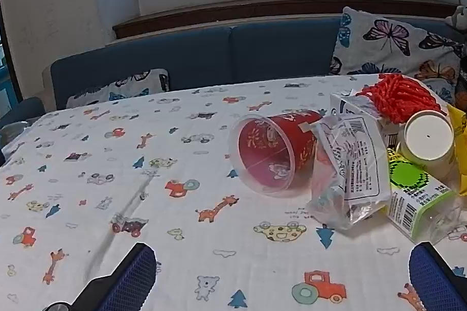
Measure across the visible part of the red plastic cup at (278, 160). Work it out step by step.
Real size ≈ 8.6 cm
Edges: (274, 115), (281, 191)
Size in pixels = √((281 - 274)² + (191 - 115)²) = 76 px
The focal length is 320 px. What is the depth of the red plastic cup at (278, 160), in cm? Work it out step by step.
Distance from the camera = focal length × real size / size in pixels = 320 × 8.6 / 76 = 36.2 cm
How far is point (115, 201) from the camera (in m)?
0.363
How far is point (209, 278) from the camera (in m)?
0.260
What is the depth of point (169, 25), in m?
1.576
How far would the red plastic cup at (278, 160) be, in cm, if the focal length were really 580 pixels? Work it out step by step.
Distance from the camera = focal length × real size / size in pixels = 580 × 8.6 / 76 = 65.6 cm
